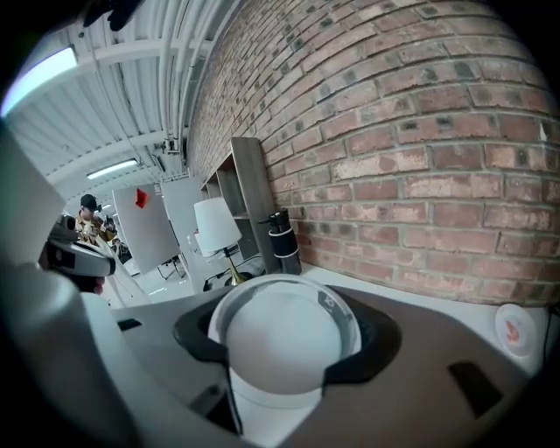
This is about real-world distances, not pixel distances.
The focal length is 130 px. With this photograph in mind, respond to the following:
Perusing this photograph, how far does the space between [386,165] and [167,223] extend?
1.79 metres

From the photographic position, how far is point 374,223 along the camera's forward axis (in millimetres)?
301

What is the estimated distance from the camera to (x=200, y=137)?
126.3 cm

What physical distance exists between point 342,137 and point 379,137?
0.302ft

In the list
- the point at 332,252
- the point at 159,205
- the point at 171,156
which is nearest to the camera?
the point at 332,252

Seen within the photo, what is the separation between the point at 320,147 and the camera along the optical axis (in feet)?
1.12

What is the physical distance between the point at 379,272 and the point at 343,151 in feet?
1.16

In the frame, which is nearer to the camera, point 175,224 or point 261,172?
point 261,172

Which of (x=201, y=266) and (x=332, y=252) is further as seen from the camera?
(x=201, y=266)

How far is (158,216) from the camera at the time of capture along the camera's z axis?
3.613 ft

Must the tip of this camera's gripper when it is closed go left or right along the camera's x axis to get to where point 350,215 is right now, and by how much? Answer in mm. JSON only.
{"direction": "right", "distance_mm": 199}

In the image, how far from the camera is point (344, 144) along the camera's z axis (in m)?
0.29

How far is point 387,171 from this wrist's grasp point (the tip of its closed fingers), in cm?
32.5

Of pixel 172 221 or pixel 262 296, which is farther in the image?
pixel 172 221

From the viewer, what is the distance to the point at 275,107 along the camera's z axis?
1.307ft

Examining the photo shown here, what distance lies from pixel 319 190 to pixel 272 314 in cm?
37.2

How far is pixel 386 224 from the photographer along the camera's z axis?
278 mm

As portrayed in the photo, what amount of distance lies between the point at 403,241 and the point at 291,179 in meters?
0.40

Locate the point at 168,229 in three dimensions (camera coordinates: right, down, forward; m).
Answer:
(-1.262, 0.072, 1.201)

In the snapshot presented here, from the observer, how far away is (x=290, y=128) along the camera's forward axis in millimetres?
391

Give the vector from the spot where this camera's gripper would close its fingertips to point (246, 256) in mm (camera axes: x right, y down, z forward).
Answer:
(-211, 152, 668)

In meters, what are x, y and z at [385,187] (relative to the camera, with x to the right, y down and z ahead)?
(0.239, -0.082, 0.255)

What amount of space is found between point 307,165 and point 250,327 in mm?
424

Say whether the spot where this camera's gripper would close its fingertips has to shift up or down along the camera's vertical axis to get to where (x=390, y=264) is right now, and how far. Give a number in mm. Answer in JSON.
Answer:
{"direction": "down", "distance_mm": 60}

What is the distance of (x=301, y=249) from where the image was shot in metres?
0.56

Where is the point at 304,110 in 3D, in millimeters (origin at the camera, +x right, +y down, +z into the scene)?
(69, -342, 327)

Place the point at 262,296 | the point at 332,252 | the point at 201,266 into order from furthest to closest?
1. the point at 201,266
2. the point at 332,252
3. the point at 262,296
